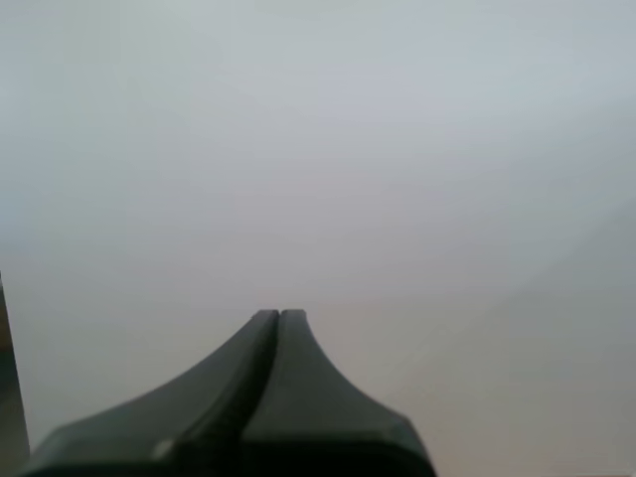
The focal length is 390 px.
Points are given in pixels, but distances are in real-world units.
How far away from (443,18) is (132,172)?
19.30 inches

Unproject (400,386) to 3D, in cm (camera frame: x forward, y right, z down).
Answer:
(58.8, 11.6, 22.7)

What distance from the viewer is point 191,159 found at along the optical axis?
55.2 cm

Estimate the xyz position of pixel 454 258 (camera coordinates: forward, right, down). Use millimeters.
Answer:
(569, 191, 32)

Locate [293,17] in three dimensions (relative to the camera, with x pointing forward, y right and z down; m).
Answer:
(0.534, -0.044, -0.306)

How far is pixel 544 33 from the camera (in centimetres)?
53.5

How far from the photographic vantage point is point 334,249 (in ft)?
1.86

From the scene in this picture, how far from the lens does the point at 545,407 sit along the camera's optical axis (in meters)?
0.59

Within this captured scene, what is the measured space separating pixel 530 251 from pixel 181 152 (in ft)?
1.73

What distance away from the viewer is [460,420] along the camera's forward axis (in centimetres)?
59.4

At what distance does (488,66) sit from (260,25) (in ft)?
1.06

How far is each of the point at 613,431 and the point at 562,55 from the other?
0.57m

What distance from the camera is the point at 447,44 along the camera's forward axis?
537mm

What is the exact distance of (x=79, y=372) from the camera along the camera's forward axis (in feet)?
1.91

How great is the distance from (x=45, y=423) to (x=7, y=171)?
0.39 metres

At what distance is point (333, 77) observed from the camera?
0.54 meters

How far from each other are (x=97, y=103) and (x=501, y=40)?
0.58m

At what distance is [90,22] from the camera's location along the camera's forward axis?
0.54 meters
